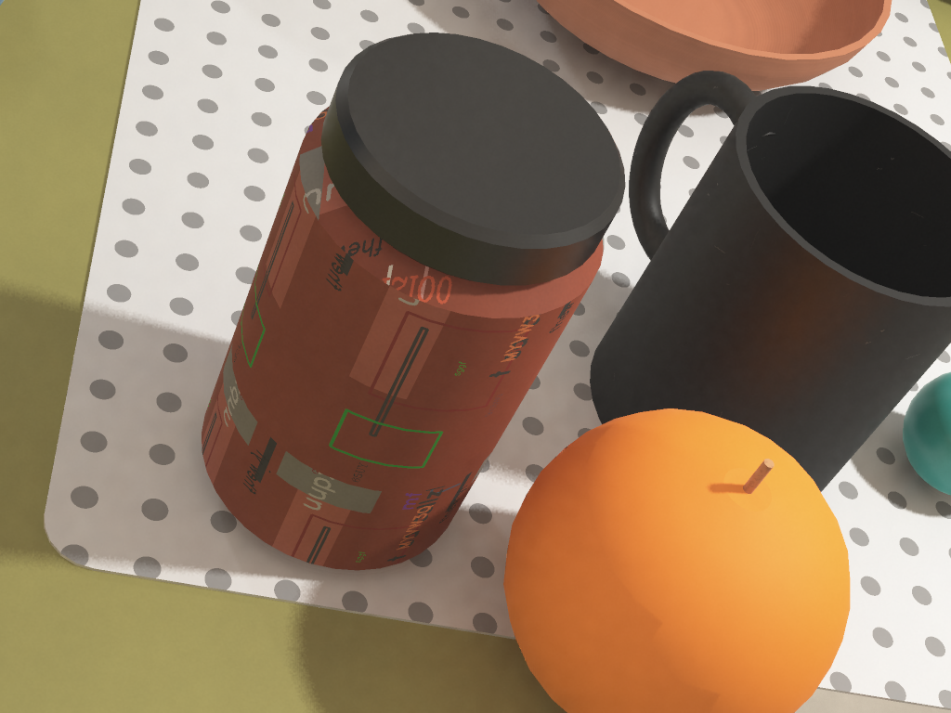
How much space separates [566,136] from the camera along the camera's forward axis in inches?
13.08

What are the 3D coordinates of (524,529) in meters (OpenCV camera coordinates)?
(0.011, 0.041, 0.363)

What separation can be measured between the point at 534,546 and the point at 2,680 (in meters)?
0.122

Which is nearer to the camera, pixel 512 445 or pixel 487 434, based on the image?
pixel 487 434

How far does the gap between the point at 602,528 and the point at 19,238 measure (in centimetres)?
18.8

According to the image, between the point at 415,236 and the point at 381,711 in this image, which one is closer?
the point at 415,236

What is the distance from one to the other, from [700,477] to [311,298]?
96mm

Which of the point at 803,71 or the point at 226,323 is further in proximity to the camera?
the point at 803,71

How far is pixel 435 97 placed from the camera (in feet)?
1.066

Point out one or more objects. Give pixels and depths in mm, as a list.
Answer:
- jar [407,296]: 314 mm

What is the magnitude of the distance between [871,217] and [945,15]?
28.4cm

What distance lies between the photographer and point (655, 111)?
466 millimetres

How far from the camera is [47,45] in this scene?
480 millimetres

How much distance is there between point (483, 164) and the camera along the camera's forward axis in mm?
316

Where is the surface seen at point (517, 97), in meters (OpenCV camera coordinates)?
(0.009, -0.056, 0.335)

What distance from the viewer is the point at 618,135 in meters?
0.551

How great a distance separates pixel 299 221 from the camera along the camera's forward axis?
32.6 centimetres

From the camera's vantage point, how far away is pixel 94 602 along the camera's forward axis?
36.3cm
